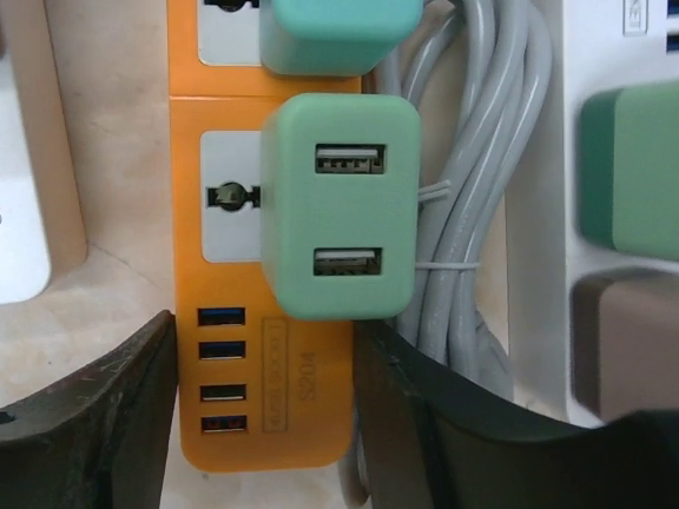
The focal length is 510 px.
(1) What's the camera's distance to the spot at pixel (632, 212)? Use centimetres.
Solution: 12.5 cm
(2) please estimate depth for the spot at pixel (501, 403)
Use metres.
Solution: 0.085 m
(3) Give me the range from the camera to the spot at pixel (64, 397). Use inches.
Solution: 3.1 in
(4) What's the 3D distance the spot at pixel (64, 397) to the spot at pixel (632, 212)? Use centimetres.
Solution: 12.6 cm
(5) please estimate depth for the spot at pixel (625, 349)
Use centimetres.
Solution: 13.1 cm
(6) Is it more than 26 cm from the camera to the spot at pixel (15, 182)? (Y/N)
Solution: N
